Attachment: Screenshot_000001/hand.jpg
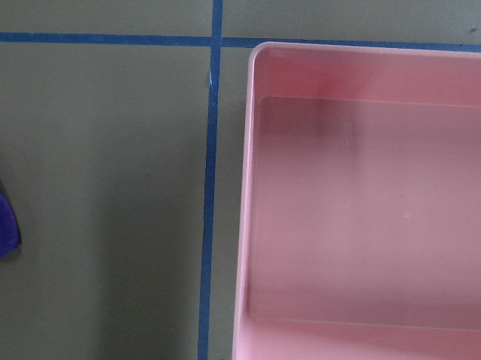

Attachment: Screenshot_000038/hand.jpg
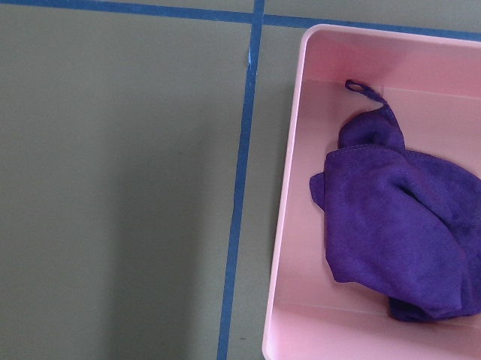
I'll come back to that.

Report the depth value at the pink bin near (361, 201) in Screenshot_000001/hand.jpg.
34.8cm

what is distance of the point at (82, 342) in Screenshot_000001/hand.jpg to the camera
35.1cm

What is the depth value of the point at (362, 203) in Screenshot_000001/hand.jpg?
34.8cm

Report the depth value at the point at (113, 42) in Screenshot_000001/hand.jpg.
36.0cm

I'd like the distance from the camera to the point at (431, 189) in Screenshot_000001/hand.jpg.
34.7cm

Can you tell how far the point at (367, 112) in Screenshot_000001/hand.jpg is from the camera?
35.0cm

